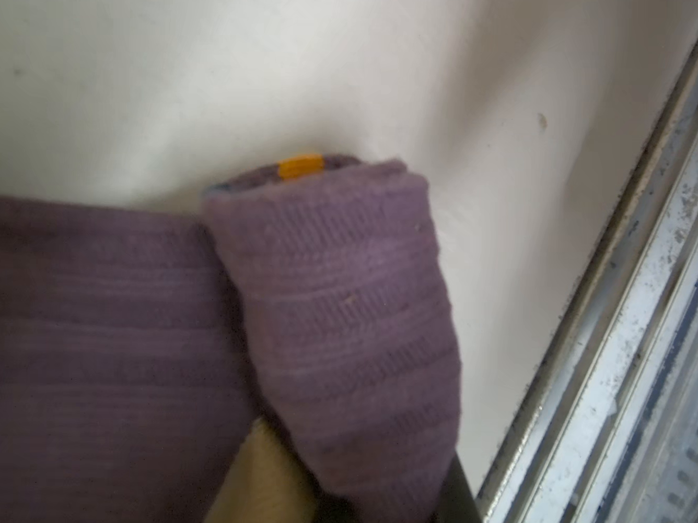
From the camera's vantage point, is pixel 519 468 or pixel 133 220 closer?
pixel 133 220

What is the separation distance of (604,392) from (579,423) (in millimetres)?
17

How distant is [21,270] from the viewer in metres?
0.076

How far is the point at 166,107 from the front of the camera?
8.3cm

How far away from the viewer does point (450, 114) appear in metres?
0.100

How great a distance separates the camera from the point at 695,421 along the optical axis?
15.1 cm

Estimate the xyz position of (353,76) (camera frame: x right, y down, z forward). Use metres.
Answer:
(0.002, -0.046, 0.091)

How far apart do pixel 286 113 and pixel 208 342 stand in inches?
2.11

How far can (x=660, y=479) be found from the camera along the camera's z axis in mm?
148

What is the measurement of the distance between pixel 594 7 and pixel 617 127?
0.135 feet

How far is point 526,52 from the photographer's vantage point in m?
0.105

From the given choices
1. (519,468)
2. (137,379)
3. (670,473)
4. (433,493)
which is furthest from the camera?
(670,473)

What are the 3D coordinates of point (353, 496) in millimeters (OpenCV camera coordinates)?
(1, 38, 62)

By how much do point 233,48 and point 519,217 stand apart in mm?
95

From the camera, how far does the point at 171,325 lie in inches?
3.26

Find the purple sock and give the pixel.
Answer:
(347, 315)

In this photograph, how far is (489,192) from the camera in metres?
0.108

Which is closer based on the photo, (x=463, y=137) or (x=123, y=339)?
(x=123, y=339)
